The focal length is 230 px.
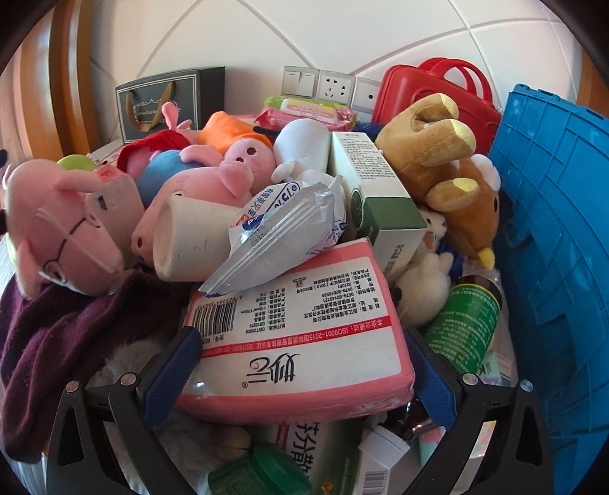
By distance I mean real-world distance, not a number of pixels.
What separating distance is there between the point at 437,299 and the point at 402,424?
8.6cm

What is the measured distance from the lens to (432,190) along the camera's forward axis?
16.8 cm

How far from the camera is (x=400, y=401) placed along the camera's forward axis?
7.7 centimetres

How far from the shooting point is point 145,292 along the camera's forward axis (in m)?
0.11

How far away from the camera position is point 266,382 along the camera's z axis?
0.277 feet

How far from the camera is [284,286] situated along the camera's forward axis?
112 mm

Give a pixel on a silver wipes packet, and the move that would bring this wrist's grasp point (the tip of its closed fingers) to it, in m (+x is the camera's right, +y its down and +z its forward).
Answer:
[282, 229], offset (-0.009, -0.050, -0.030)

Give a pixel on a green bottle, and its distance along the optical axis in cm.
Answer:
(468,324), 12.1 cm

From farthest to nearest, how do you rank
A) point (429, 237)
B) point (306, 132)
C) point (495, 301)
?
1. point (306, 132)
2. point (429, 237)
3. point (495, 301)

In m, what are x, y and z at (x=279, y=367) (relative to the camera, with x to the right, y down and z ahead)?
(-0.008, 0.043, 0.087)

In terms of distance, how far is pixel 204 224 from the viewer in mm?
121

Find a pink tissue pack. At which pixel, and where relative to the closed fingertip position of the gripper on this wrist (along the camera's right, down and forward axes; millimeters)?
[297, 328], offset (-2, -8, -33)

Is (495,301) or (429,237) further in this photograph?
(429,237)

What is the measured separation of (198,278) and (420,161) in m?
0.18

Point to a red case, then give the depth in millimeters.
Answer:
(437,87), 272 millimeters

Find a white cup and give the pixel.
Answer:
(190,236)

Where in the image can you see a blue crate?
(552, 229)

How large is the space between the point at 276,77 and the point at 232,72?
4.43 inches

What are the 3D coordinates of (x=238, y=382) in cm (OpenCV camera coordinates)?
(-2.6, 5.2, 8.8)

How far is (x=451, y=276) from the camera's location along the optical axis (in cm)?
16.9

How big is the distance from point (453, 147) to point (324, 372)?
172 millimetres

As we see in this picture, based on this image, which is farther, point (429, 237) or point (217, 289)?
point (429, 237)

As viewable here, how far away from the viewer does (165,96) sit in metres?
0.35
